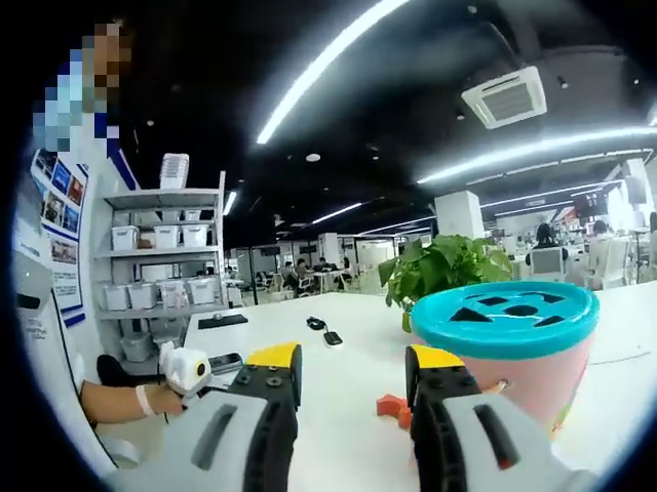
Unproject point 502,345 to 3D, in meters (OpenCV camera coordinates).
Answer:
(0.090, 0.055, 0.091)

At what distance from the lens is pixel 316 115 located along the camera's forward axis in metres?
2.20

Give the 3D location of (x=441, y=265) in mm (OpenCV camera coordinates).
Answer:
(205, 33, 429)

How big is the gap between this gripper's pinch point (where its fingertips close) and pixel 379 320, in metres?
0.76

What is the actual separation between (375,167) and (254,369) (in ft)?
13.11

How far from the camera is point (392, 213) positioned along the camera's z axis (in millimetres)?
5955

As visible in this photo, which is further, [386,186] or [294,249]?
[294,249]

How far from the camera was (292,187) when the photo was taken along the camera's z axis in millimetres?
4247

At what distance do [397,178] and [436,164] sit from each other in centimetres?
92.5

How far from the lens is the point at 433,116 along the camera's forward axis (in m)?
2.18

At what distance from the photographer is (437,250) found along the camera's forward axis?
17.31 inches

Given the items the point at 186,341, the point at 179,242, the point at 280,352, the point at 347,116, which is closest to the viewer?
the point at 280,352

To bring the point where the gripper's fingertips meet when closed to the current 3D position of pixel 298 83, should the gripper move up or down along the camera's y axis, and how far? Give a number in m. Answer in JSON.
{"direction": "up", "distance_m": 1.562}

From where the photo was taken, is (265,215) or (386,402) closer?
(386,402)

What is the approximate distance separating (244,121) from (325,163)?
5.411 feet

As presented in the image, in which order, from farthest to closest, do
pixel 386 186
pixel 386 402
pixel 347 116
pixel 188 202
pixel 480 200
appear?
1. pixel 480 200
2. pixel 386 186
3. pixel 347 116
4. pixel 188 202
5. pixel 386 402

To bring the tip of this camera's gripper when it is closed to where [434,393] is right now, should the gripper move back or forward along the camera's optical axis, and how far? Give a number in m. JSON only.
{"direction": "back", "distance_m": 0.065}

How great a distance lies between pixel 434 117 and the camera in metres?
2.20

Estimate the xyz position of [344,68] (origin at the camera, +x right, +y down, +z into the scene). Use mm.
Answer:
(-15, -1699, 1473)

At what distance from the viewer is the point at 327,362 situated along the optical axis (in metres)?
0.50

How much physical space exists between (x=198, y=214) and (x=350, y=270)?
4399 mm

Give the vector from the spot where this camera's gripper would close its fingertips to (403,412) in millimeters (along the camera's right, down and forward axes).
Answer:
(71, 174, 106)

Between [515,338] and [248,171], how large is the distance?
12.990ft

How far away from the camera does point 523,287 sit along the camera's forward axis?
0.21 meters

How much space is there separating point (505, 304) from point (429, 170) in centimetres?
426.1

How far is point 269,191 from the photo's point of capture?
4261 millimetres

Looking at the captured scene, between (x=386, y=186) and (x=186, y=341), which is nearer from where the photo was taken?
(x=186, y=341)
